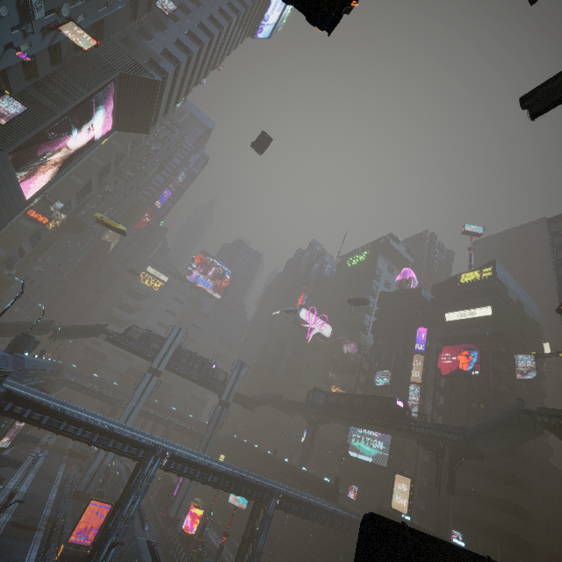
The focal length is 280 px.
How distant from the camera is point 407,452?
160 ft

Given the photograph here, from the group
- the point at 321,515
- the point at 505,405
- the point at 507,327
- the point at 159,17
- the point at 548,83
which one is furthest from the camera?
the point at 507,327

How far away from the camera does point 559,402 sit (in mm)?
67375

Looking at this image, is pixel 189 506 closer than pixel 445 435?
No

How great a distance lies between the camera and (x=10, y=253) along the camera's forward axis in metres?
45.8

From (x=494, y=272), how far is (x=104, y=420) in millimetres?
61083

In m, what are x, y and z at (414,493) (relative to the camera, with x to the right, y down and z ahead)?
(19.74, 31.59, 41.69)

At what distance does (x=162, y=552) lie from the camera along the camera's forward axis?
3691 centimetres

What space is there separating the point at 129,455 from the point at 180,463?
479 centimetres

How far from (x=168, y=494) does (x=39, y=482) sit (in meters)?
20.0

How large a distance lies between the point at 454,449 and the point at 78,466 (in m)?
62.6

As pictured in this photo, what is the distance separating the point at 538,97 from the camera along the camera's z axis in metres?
9.10

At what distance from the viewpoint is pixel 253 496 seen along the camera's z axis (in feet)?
94.9

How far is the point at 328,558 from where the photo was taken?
3506cm

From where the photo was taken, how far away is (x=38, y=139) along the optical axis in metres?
49.4

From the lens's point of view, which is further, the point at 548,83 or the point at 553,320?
the point at 553,320

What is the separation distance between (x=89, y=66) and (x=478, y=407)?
64750mm

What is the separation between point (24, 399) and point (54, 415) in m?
2.55

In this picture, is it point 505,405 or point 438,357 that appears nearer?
point 505,405

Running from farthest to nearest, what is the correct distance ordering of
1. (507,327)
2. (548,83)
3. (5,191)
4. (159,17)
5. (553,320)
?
(553,320), (507,327), (159,17), (5,191), (548,83)

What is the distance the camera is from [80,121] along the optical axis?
3653 cm

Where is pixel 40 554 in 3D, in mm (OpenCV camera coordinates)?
(-22195, 25279, 25969)

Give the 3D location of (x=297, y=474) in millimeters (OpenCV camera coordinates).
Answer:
(2732, 32558, 47250)
